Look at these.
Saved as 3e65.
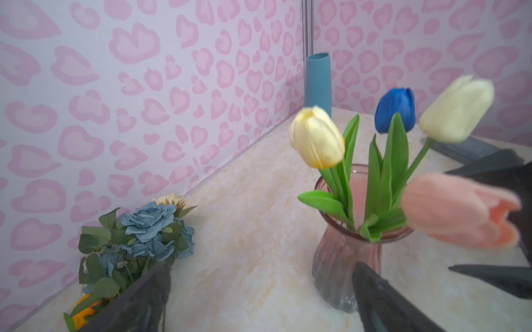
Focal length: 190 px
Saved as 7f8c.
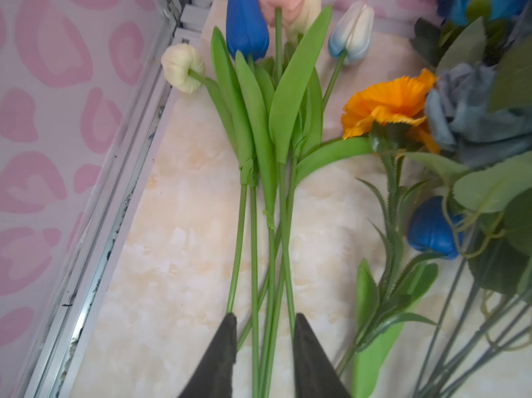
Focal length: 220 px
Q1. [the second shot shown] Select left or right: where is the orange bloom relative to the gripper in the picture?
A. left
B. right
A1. B. right

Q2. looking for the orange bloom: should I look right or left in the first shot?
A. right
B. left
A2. B. left

